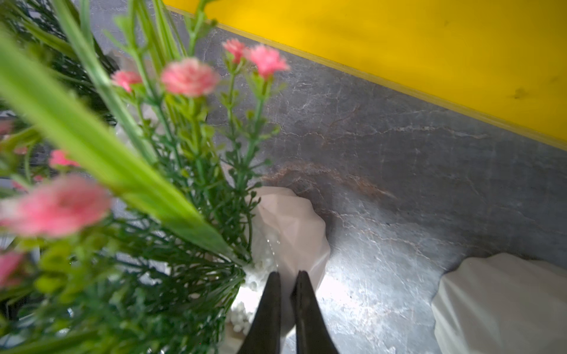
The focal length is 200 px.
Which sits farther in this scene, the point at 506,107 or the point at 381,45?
the point at 381,45

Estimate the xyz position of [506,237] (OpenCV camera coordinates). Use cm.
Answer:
(14.6, 4.1, 13.1)

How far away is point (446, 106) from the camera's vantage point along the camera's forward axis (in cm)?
14.2

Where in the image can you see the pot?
[291, 227]

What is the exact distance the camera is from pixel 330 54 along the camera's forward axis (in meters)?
0.17

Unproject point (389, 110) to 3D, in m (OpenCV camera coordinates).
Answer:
(0.084, -0.046, 0.158)

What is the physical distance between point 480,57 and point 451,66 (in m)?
0.01

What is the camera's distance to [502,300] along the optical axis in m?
0.13

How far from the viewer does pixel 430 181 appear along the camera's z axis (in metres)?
0.15

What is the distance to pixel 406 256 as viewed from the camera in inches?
6.01

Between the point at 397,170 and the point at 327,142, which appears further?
the point at 327,142

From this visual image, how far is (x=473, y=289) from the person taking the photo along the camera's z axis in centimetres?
13.6

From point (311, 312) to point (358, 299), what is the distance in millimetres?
122

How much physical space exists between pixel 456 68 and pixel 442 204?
3.47 inches

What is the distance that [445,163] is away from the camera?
14.4 cm

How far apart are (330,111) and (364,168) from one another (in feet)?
0.18

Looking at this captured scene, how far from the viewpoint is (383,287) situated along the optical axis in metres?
0.16
